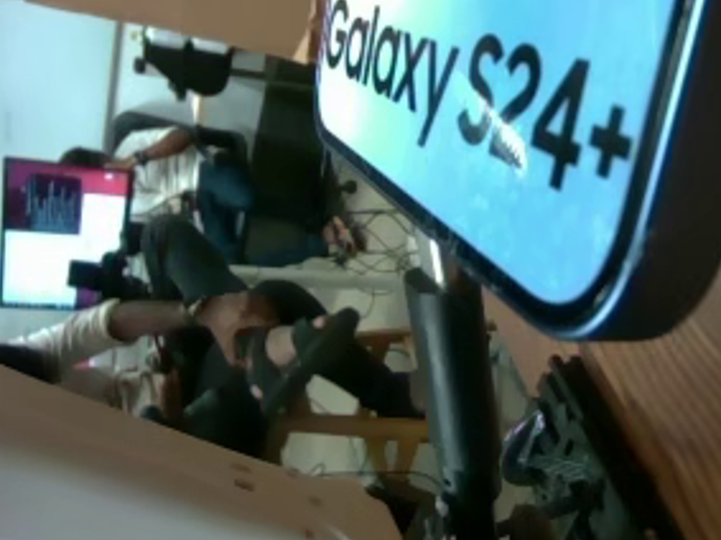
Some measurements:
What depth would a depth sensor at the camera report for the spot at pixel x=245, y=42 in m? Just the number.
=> 0.76
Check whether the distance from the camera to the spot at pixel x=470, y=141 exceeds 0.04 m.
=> yes
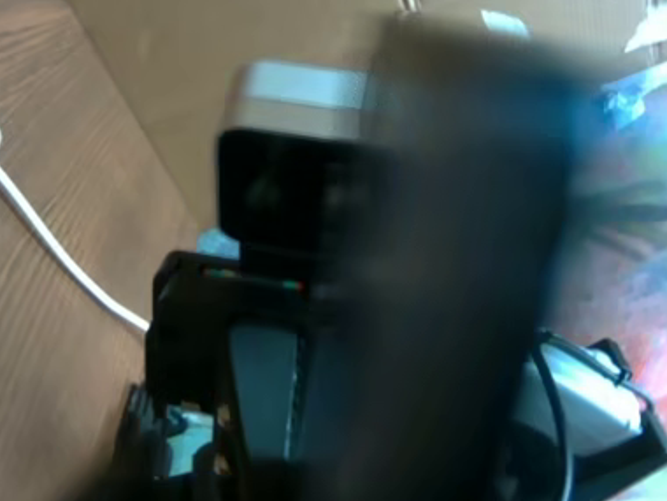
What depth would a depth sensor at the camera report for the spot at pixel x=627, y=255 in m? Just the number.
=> 1.11
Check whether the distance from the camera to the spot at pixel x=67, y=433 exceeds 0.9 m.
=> no
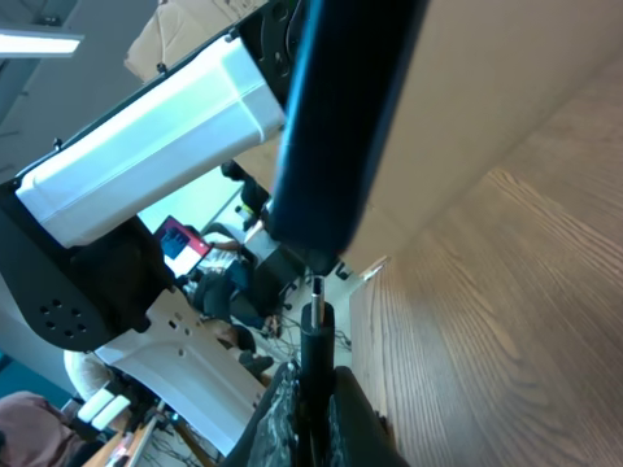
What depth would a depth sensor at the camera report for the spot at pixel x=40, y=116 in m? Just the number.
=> 3.41
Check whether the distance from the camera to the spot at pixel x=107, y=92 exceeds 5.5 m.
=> no
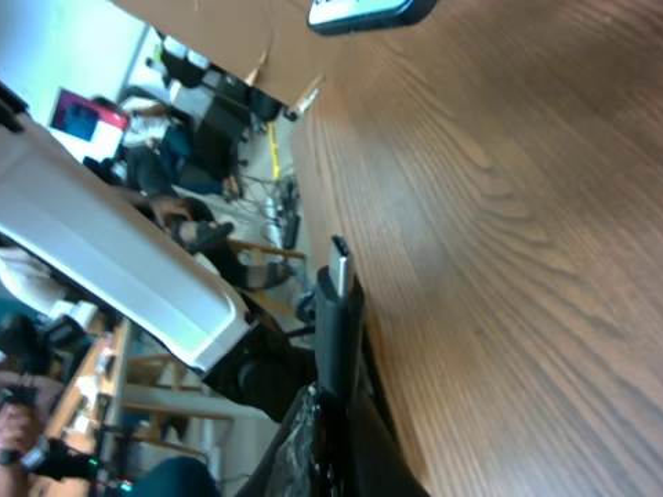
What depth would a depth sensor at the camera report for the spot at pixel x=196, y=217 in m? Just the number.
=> 1.70
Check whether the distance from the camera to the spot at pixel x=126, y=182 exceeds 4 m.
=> no
